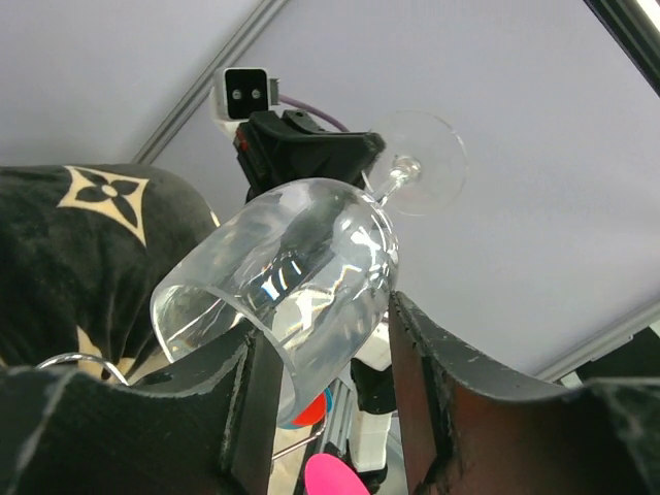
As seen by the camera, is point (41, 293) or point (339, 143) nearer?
point (339, 143)

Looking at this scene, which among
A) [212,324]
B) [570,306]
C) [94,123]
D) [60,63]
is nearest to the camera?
[212,324]

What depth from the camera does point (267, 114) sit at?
1.049ft

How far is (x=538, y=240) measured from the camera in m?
0.867

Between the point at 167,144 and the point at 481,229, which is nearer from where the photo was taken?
the point at 481,229

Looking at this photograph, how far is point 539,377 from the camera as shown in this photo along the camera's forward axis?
3.154 ft

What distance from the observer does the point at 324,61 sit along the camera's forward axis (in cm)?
83.3

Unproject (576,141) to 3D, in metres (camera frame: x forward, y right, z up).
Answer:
(0.798, 0.483, 0.213)

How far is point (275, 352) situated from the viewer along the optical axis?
0.121m

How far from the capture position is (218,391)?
0.219 feet

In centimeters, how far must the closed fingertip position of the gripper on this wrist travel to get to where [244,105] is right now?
25.1

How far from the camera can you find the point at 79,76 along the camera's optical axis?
600 millimetres

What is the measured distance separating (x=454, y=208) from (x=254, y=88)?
627 mm

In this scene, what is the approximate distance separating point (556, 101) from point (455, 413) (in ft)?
2.914

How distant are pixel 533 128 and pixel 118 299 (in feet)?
2.603

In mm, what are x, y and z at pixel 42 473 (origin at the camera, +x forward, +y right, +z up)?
(33, -24, -19)

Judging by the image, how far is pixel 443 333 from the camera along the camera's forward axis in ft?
0.331

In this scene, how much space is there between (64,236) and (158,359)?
29.2cm

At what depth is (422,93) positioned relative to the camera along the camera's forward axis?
81.8cm

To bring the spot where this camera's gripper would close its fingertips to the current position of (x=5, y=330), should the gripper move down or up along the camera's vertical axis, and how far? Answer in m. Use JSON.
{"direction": "down", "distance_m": 0.055}

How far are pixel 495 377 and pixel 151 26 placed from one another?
2.440 feet

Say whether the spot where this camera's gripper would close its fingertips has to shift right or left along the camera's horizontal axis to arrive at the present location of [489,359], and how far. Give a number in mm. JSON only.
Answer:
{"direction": "right", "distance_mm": 31}

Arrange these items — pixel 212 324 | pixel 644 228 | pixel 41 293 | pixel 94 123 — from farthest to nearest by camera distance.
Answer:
pixel 644 228
pixel 94 123
pixel 41 293
pixel 212 324

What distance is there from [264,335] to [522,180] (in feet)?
2.793

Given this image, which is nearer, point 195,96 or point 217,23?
point 217,23

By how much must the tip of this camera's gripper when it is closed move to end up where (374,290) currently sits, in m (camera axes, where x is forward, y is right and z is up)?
(0.001, 0.014, 0.004)

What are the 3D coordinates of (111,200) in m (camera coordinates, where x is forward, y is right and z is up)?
(0.525, -0.293, 0.062)
